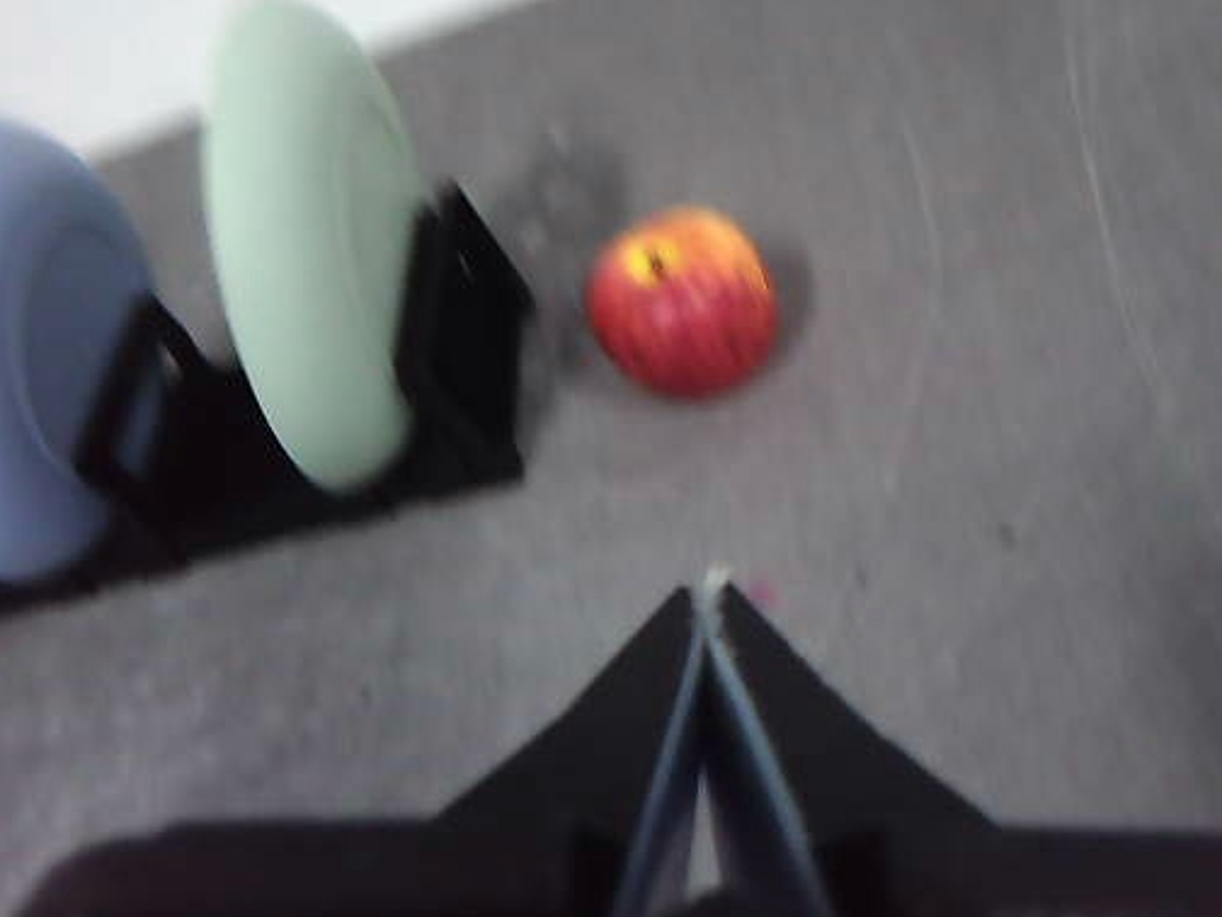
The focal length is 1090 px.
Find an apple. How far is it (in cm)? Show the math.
Pixel: (682, 302)
Edges: (642, 225), (724, 387)
Size in the image = √((724 − 642)² + (387 − 225)²) = 182 px
Actual size ≈ 7.4 cm
Distance from the camera = focal length × actual size / size in the image = 1090 × 7.4 / 182 = 44.3 cm
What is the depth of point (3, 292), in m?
0.413
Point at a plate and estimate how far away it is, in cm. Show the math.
Pixel: (316, 188)
Edges: (313, 10), (313, 479)
Size in the image = 479 − 10 = 469 px
Actual size ≈ 17.1 cm
Distance from the camera = focal length × actual size / size in the image = 1090 × 17.1 / 469 = 39.7 cm
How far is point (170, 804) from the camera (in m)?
0.424
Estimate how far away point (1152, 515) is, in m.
0.362
